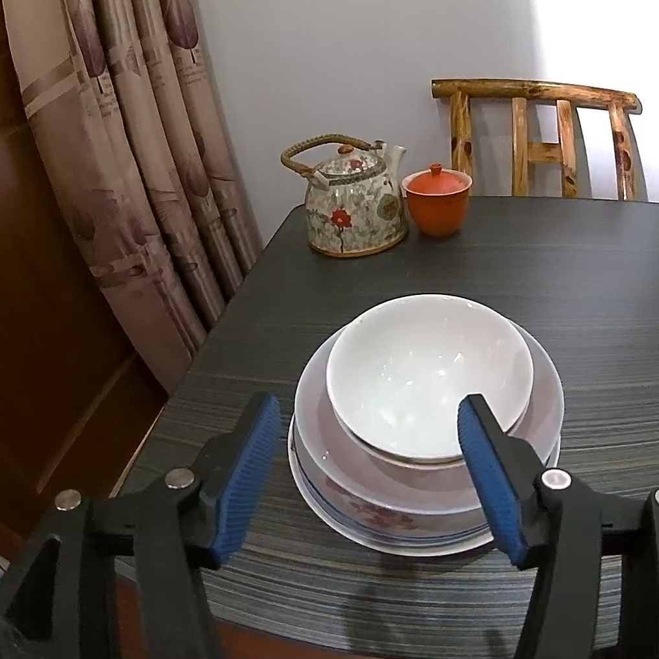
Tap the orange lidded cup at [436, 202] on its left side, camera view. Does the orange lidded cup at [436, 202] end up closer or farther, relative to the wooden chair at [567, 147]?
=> Closer
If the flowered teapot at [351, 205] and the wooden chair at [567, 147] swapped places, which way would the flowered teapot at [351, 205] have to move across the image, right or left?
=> Right
